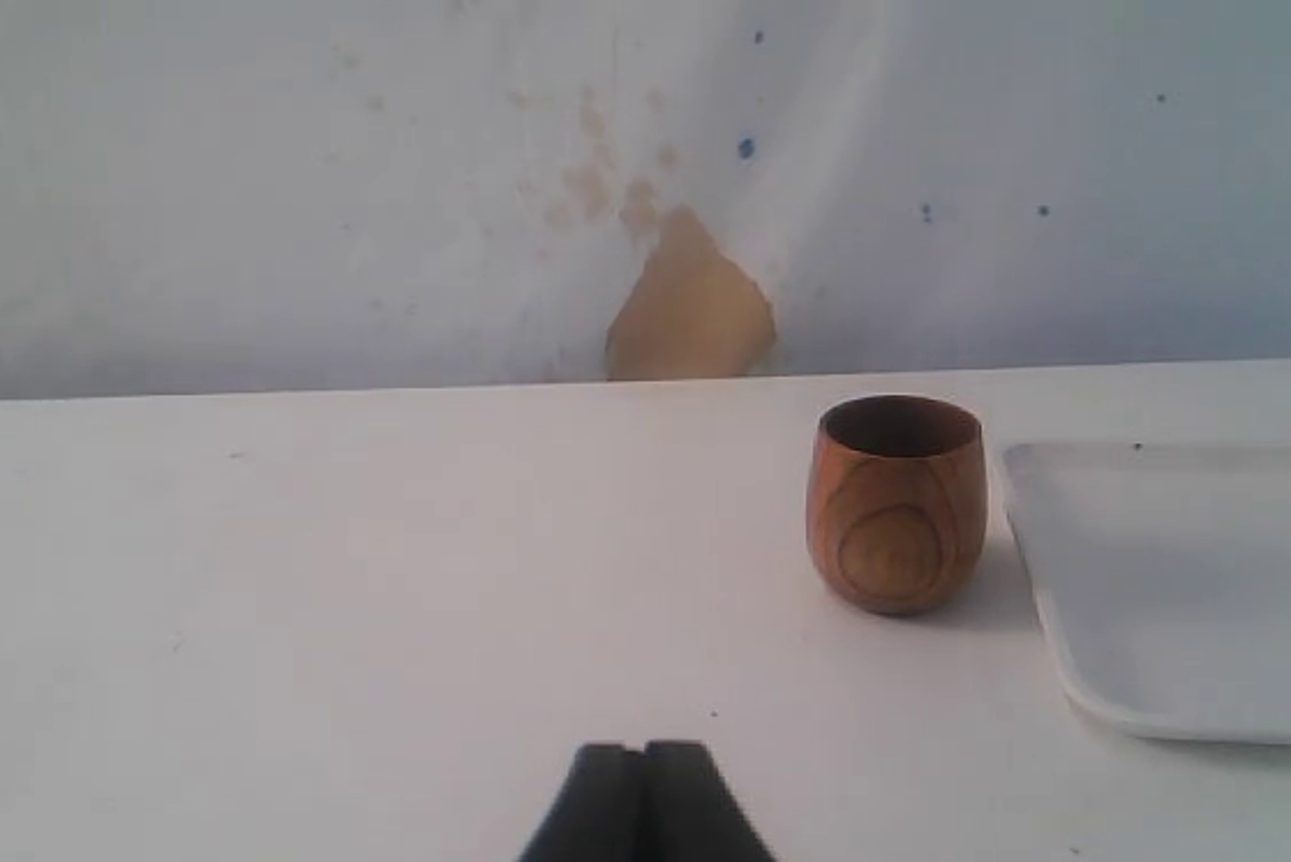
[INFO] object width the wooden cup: 7 centimetres.
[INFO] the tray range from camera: 49 centimetres.
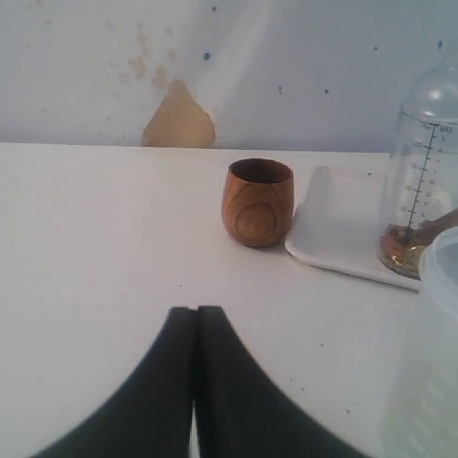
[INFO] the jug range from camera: 21 centimetres.
